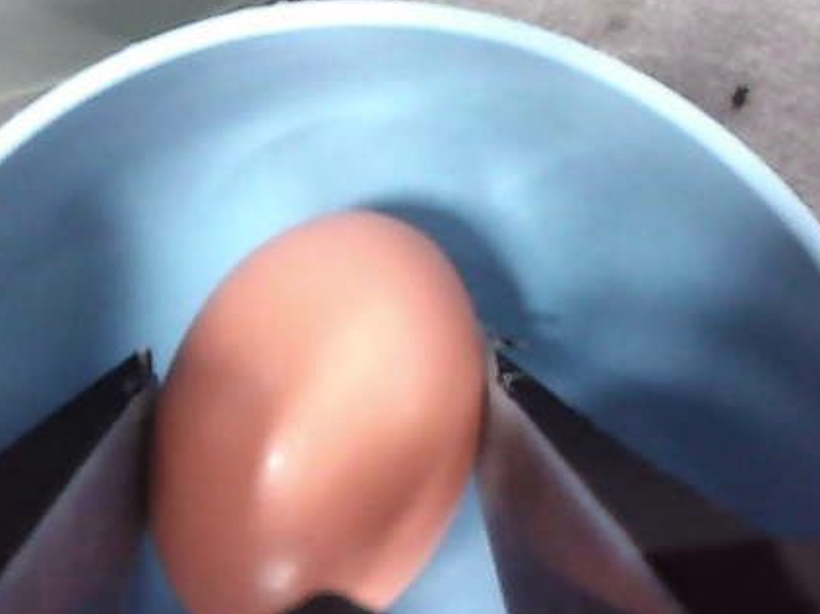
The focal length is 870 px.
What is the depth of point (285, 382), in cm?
10.5
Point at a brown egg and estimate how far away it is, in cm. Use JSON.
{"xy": [324, 394], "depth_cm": 10.4}
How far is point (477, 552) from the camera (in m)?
0.13
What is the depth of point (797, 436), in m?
0.10
